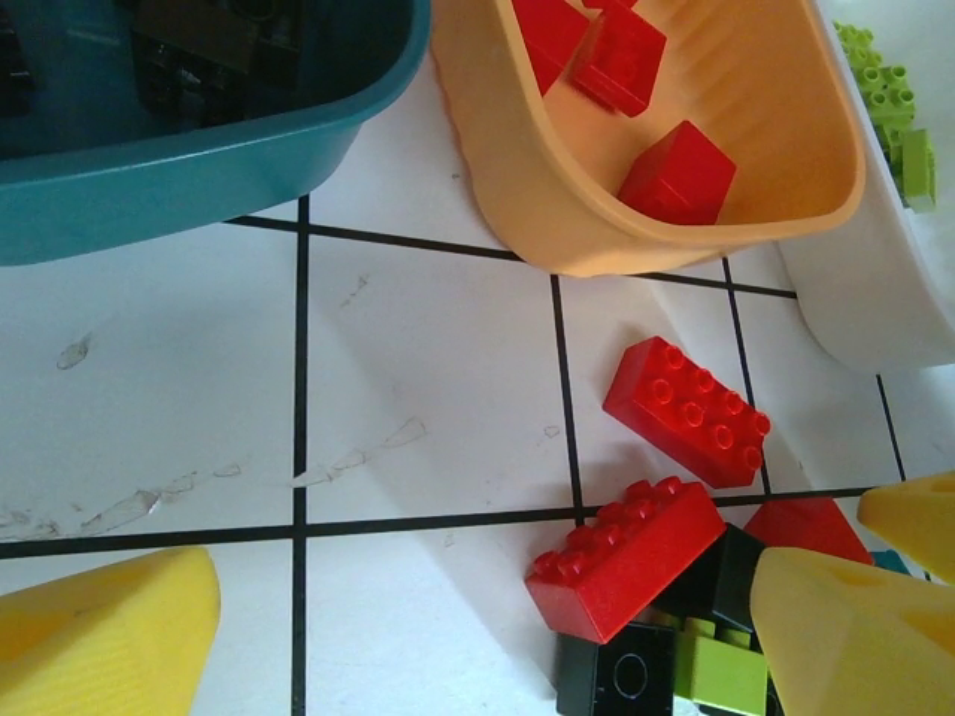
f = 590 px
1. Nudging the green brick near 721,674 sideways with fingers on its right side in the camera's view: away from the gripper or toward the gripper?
Toward the gripper.
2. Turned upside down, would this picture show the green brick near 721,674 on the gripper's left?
Yes.
